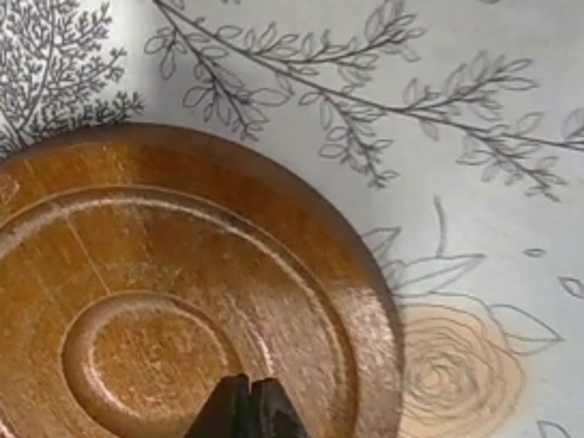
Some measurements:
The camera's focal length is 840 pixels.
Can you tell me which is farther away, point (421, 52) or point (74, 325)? Depth comparison of point (421, 52) and point (74, 325): the farther is point (74, 325).
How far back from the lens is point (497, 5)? Relative to the camera, point (497, 5) sits at a depth of 14.9 cm.
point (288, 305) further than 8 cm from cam yes
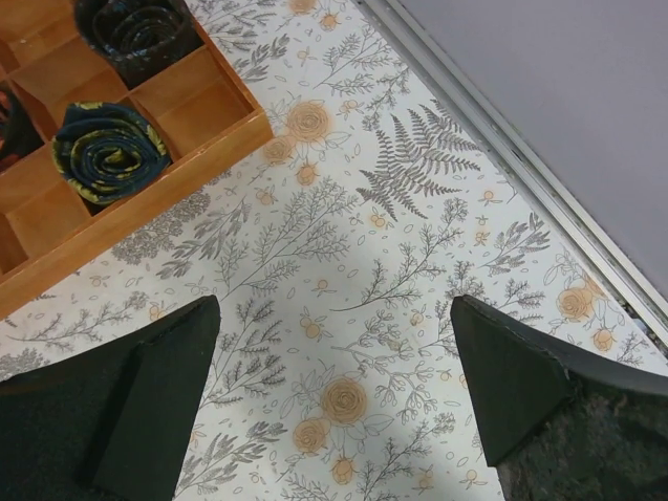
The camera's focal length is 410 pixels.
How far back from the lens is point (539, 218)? Relative to the camera, point (539, 218) sits at a depth of 38.0 cm.
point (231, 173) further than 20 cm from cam yes
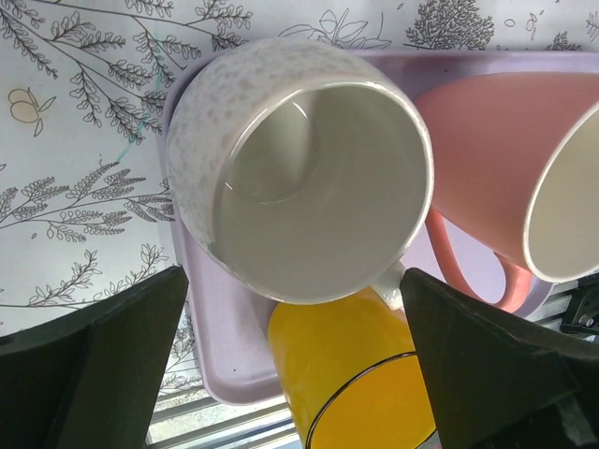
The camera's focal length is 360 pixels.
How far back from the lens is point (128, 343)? Relative to the camera, point (128, 343) sits at a depth of 10.1 cm.
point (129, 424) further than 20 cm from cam no
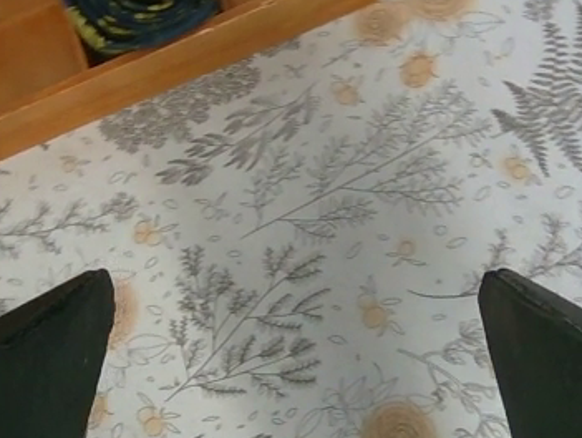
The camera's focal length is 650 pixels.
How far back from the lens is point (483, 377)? Relative to the camera, point (483, 377) sits at a depth of 35.1 cm.
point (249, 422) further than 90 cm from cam no
